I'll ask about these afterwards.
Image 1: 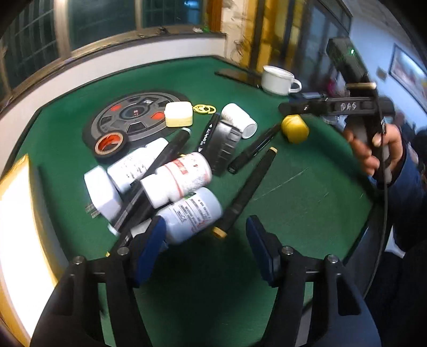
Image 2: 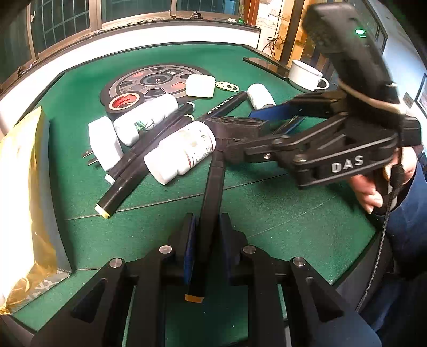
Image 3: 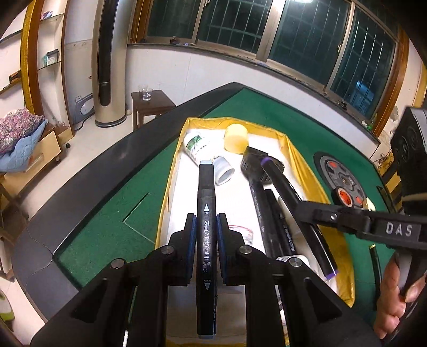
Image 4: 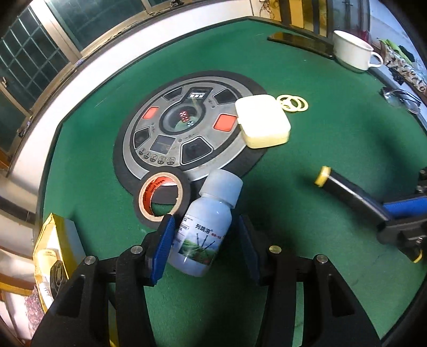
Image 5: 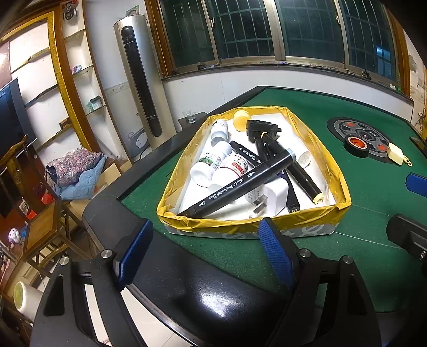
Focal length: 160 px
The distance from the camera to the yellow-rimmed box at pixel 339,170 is 4.9 inches.
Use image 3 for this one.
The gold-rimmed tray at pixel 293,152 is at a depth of 9.7 inches.
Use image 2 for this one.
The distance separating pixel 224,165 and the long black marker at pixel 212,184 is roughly 0.9 inches.
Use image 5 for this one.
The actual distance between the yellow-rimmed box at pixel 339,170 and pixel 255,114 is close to 10.0 inches.
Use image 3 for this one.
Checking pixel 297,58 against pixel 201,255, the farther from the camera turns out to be pixel 297,58.
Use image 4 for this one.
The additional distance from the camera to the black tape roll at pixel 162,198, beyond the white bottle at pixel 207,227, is 2.0 inches.
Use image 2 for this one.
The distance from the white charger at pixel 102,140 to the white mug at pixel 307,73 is 16.4 inches.
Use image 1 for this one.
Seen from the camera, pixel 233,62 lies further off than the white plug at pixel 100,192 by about 16.3 inches.
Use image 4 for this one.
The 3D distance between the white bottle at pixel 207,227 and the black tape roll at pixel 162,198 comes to 2.6 inches.
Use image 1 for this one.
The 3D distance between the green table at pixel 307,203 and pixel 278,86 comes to 12.1 inches.
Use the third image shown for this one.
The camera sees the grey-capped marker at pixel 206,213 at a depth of 4.6 inches.
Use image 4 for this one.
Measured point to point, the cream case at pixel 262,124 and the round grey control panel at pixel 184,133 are 3.6 inches apart.
